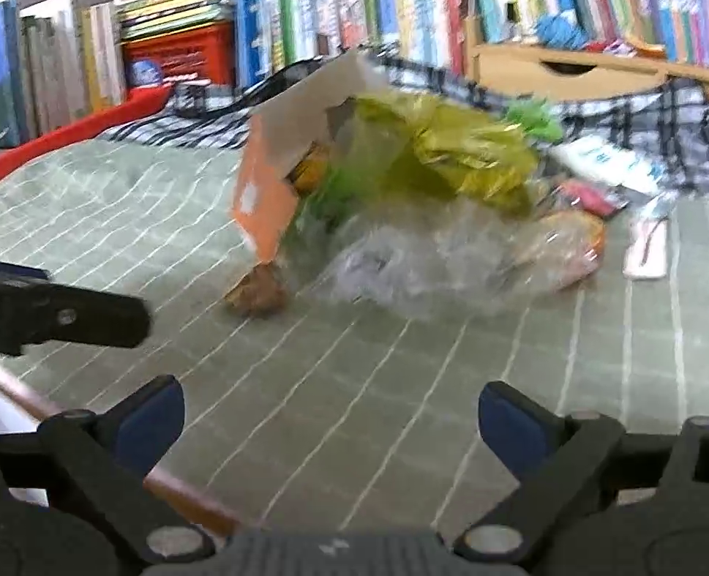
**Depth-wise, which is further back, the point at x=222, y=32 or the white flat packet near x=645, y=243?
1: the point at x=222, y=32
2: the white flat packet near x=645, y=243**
1

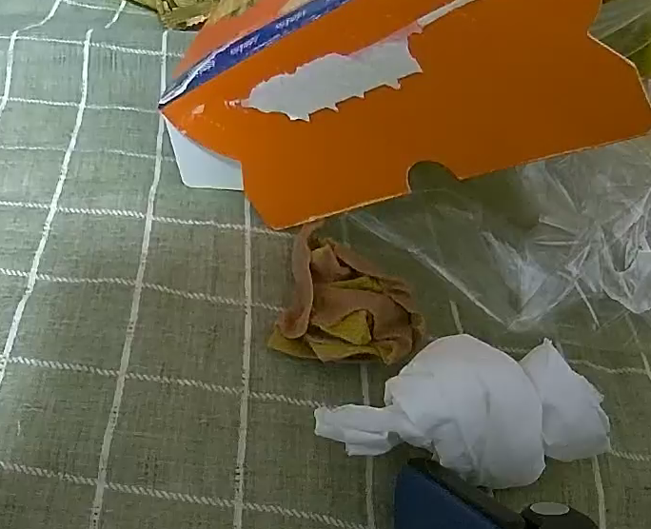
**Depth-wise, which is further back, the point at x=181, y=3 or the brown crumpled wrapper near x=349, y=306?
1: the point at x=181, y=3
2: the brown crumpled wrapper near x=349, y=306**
1

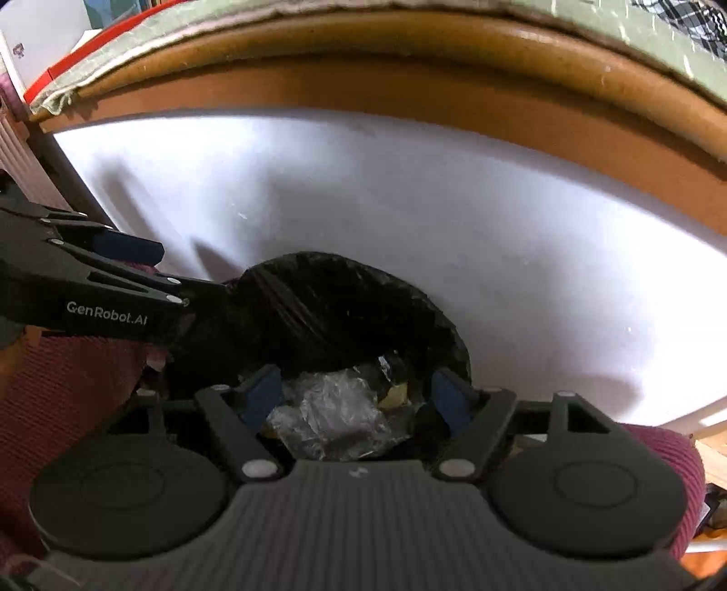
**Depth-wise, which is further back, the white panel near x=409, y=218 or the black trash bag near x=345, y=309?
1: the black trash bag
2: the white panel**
1

